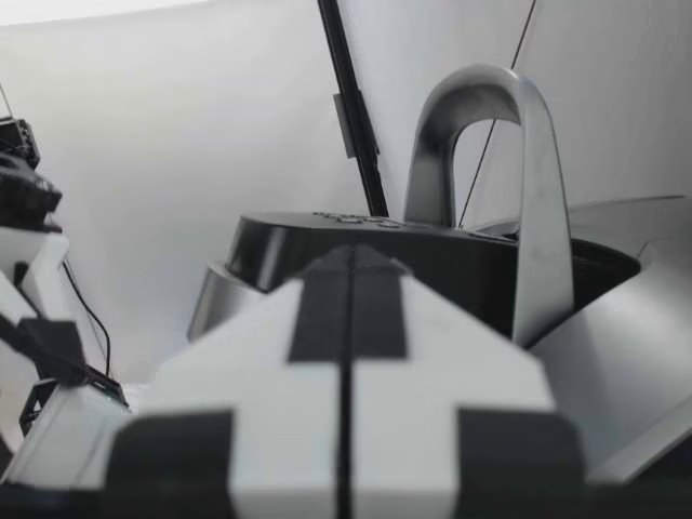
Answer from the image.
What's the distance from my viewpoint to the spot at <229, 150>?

93.0 cm

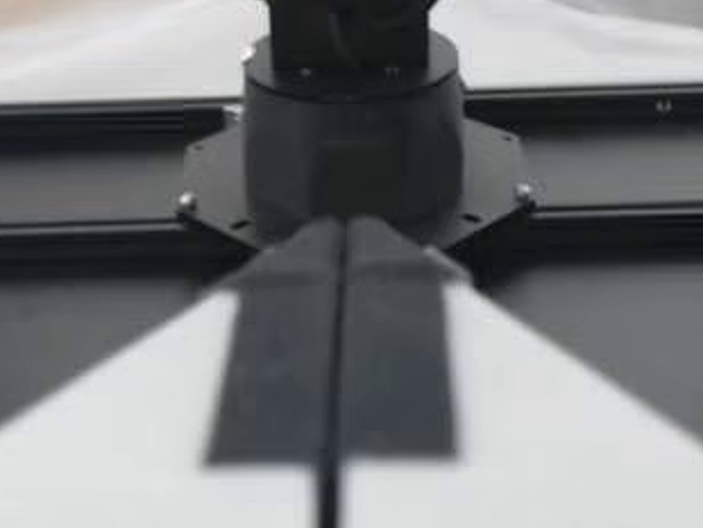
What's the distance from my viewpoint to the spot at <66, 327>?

74.8 cm

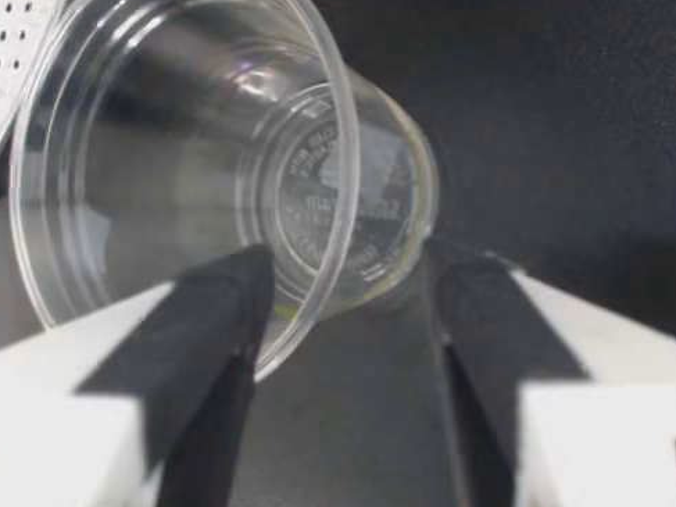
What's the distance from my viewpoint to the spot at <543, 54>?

20.5 cm

